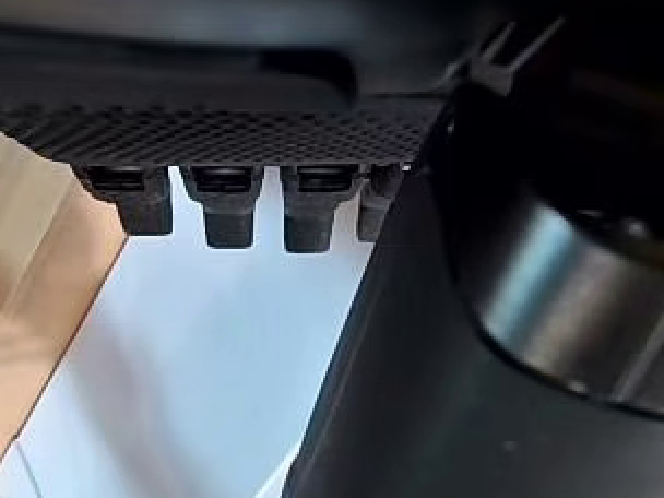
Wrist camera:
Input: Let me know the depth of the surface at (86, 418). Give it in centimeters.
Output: about 52cm
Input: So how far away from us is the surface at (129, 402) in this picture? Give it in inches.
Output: about 19in
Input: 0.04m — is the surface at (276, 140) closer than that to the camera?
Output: no
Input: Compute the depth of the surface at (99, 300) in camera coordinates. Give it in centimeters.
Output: about 56cm
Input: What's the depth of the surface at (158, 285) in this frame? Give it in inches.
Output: about 20in
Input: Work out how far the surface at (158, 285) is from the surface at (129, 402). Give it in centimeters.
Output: about 9cm
